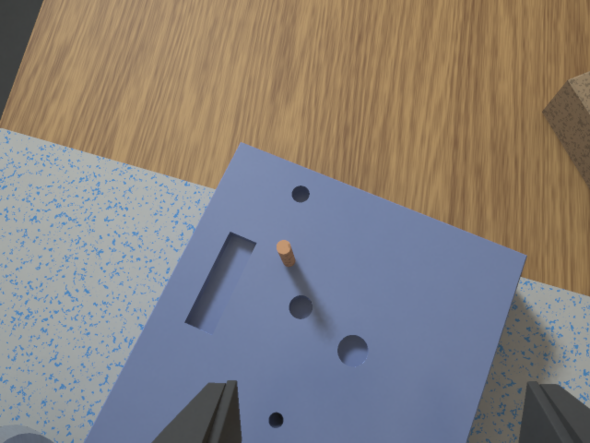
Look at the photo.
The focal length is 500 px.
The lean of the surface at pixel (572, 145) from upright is 0°.
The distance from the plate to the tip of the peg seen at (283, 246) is 0.021 meters.
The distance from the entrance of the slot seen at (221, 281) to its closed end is 0.005 meters.
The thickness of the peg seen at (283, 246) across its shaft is 0.005 meters.
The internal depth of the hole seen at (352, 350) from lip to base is 0.004 meters.
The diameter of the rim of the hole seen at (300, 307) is 0.008 meters.
